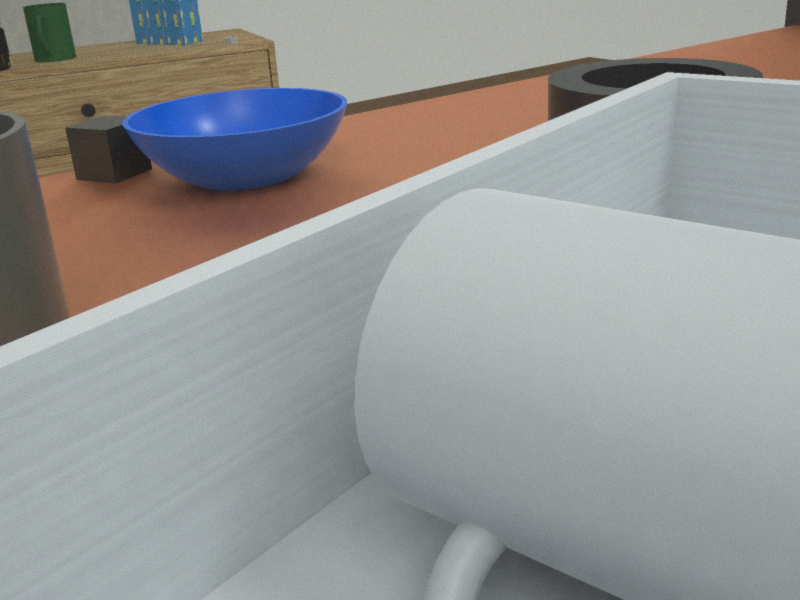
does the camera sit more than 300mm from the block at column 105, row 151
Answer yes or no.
Yes
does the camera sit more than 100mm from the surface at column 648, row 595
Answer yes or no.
Yes
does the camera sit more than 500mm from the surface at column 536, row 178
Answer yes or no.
No
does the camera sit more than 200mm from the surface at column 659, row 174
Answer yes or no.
Yes
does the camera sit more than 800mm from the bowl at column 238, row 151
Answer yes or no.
No
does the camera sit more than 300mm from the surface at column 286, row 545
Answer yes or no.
No
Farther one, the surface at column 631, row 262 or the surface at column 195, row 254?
The surface at column 195, row 254
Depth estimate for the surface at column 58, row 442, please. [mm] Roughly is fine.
~161mm
